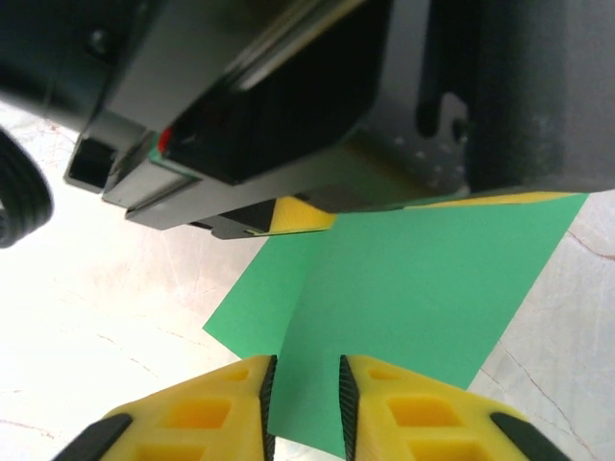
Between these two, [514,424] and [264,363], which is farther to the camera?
[264,363]

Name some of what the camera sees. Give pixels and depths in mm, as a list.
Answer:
- sheet (413, 288): 151 mm

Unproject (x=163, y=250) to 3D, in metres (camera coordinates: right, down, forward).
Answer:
(-0.059, 0.008, 0.159)

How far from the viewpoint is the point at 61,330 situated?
0.505 feet

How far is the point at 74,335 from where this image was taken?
6.03 inches

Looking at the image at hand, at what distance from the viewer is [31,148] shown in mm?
170

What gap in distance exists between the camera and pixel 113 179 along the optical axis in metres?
0.069

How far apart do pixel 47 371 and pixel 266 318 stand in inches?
3.59

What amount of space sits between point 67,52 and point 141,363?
0.136 m

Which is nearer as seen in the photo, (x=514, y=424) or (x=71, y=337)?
(x=514, y=424)

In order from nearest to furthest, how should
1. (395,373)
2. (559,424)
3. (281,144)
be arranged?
(281,144)
(395,373)
(559,424)

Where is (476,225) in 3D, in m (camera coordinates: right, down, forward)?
(0.071, -0.003, 0.155)

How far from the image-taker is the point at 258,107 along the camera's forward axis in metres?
0.052

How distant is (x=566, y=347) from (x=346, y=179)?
5.92 inches

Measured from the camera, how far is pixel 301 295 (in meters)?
0.153

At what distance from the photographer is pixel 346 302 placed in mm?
150

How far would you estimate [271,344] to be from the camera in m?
0.149

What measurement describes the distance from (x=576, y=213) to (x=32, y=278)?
22.9 centimetres
